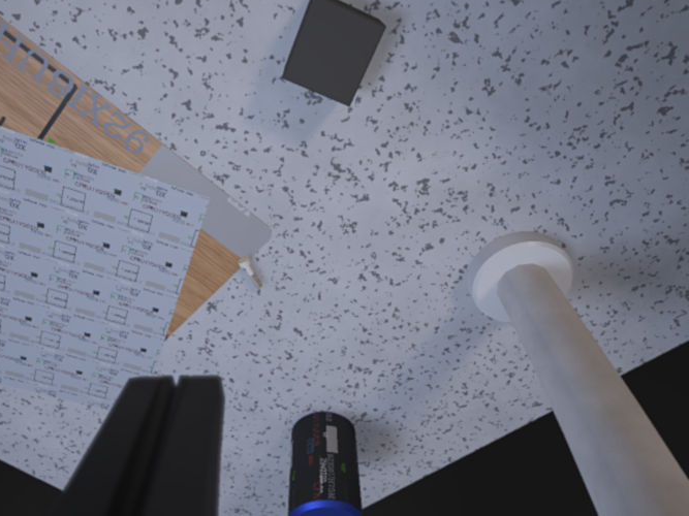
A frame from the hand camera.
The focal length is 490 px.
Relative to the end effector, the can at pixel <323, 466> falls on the right.
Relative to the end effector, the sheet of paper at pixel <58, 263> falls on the left.
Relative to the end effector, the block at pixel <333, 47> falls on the right.
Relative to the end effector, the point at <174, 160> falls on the left.
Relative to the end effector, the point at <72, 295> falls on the left.
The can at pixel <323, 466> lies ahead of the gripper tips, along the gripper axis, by 0.21 m.
